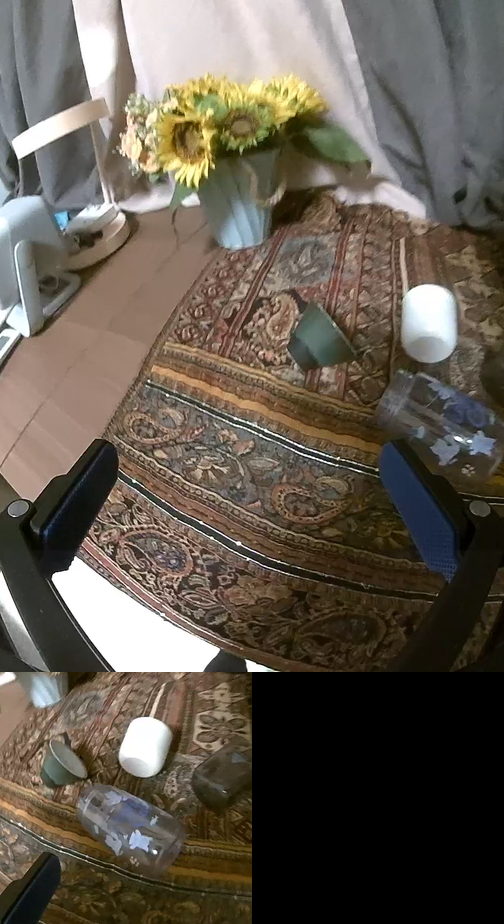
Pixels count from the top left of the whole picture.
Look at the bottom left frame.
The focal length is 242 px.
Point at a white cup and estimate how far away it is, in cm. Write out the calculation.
Location: (145, 746)
Endpoints: (134, 775), (156, 719)
Apparent size = sqrt((156 - 134)**2 + (775 - 719)**2) = 60 px
True size ~ 8.6 cm
Distance = focal length * true size / apparent size = 242 * 8.6 / 60 = 34.7 cm
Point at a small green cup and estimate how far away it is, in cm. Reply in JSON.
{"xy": [62, 764], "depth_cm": 30.6}
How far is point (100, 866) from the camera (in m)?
0.28
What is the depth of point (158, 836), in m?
0.23
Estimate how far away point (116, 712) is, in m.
0.46
